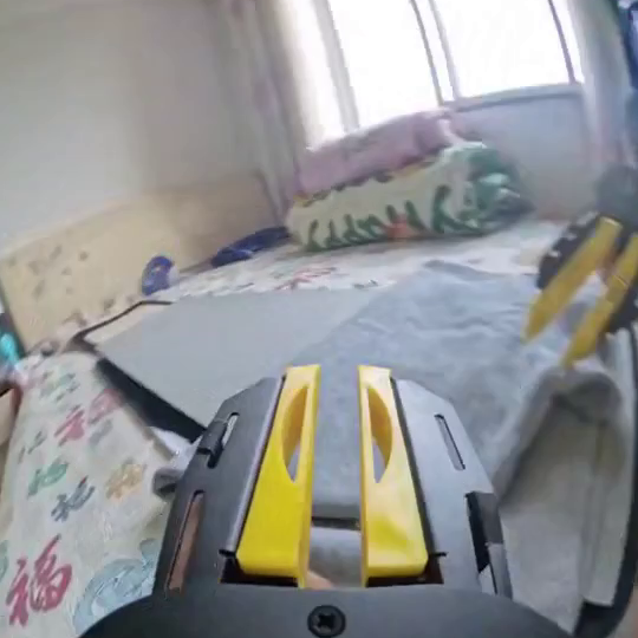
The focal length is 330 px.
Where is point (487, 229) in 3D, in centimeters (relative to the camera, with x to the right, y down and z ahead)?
(75.5, -42.3, 137.3)

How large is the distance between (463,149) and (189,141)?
2607 millimetres

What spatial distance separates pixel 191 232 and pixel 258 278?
1.568 meters

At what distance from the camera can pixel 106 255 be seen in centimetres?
241.8

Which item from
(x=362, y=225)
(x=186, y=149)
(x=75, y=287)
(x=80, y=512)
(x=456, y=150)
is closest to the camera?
(x=80, y=512)

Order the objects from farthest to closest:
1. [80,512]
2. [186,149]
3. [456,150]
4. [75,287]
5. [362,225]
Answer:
[186,149], [75,287], [362,225], [456,150], [80,512]

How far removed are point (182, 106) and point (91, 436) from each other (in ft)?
10.747

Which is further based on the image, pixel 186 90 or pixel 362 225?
pixel 186 90

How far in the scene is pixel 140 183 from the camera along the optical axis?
8.568 feet

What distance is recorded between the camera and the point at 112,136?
241.1 centimetres

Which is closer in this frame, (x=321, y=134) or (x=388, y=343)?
(x=388, y=343)

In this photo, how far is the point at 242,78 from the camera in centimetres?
272.4

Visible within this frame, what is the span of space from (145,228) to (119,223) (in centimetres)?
23.2

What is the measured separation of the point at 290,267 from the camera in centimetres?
171.3

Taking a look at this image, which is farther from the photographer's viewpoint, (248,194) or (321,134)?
(248,194)

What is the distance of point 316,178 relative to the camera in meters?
2.126

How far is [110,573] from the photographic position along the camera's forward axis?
0.289 metres

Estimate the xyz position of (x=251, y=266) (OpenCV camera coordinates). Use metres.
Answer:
(-0.455, -0.356, 2.203)

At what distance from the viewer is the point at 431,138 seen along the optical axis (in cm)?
148.1

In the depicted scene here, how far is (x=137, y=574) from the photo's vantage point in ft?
0.935

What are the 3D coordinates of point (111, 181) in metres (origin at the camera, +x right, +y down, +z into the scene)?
(-1.780, -1.227, 2.454)

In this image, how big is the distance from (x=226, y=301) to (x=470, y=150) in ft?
4.225

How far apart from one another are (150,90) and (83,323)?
2.258 metres
